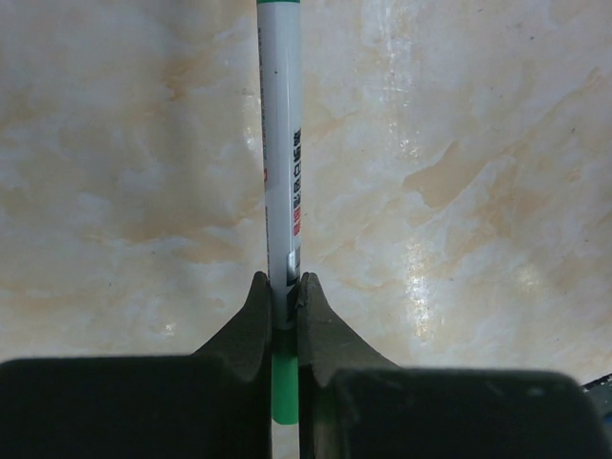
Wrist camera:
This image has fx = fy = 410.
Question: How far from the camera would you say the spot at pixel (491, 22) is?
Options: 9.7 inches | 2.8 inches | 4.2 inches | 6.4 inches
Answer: 6.4 inches

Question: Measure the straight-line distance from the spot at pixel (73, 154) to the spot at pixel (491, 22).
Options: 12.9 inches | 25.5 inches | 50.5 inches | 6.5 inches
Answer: 6.5 inches

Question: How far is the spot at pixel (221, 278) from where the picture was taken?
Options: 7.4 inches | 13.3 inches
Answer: 7.4 inches

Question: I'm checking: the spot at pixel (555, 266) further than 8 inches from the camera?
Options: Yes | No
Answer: Yes

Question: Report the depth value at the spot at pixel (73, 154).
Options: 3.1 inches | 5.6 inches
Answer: 5.6 inches

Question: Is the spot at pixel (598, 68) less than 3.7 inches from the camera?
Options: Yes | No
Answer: No

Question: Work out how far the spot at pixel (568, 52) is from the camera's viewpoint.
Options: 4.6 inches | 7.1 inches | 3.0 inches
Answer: 7.1 inches

